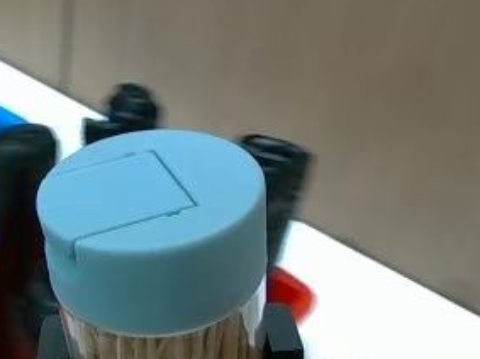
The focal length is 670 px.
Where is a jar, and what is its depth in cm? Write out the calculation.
Location: (150, 214)
Edge pixels: (62, 310), (263, 295)
Span in the image = sqrt((263 - 62)**2 + (310 - 295)**2) = 202 px
Physical span ~ 4.0 cm
Distance from the camera = focal length * physical span / span in the image = 670 * 4.0 / 202 = 13.3 cm
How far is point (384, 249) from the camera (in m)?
0.566
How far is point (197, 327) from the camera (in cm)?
12.2
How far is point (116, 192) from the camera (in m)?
0.130
